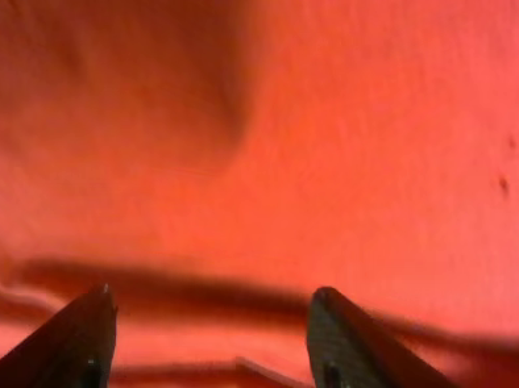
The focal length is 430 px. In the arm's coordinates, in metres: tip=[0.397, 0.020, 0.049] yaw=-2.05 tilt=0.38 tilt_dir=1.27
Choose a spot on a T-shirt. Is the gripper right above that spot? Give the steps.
T-shirt: pixel (231, 111)
Spot straight below the gripper: (273, 181)
Offset right in the image ≈ -0.015 m
Offset up in the image ≈ 0.023 m
Image right, in the arm's axes = (cos(yaw), sin(yaw)) = (cos(-2.05), sin(-2.05)) = (-0.461, -0.887)
Image up, in the arm's axes = (-sin(yaw), cos(yaw)) = (0.887, -0.461)
Move = offset right × image right + offset up × image up = -0.015 × (-0.461, -0.887) + 0.023 × (0.887, -0.461) = (0.027, 0.003) m
Goal = tip + move = (0.397, 0.020) + (0.027, 0.003) = (0.424, 0.023) m
Length of the move = √(0.027² + 0.003²) = 0.027 m
Lined up (within 0.02 m)? 0.027 ≥ 0.02, so no
